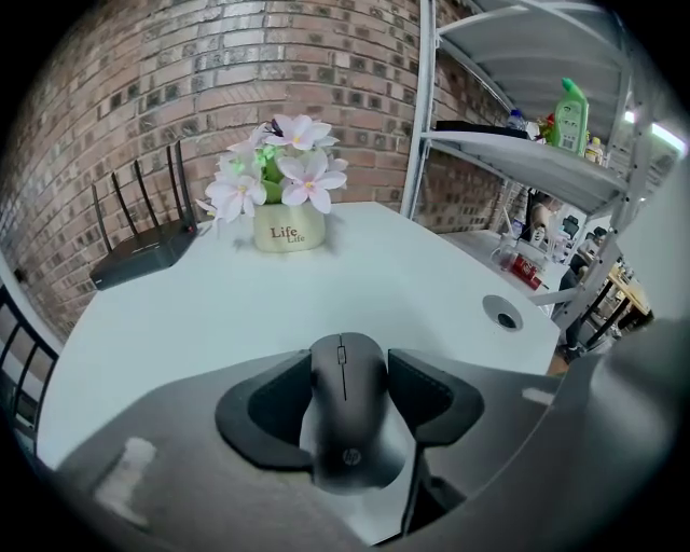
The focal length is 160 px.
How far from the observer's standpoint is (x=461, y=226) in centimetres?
84.7

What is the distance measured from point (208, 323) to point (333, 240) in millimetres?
225

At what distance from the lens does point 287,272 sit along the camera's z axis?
21.3cm

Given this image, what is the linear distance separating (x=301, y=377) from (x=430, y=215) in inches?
31.97

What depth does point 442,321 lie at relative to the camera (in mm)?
157

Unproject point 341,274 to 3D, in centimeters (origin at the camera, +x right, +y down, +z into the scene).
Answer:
(-0.9, 0.5, 21.5)

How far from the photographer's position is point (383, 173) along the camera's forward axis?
509 mm

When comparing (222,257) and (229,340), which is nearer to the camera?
(229,340)

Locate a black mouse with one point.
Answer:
(345, 431)

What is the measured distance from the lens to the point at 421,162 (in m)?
0.467

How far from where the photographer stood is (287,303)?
171 millimetres

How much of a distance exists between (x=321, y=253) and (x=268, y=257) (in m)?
0.084

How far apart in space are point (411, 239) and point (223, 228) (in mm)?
435

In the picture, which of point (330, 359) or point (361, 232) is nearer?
point (330, 359)

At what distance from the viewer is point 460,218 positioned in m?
0.799

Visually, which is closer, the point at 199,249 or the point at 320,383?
the point at 320,383

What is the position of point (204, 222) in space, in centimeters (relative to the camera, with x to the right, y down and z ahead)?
(-41.7, -14.0, 37.1)

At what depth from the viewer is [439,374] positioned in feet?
0.183
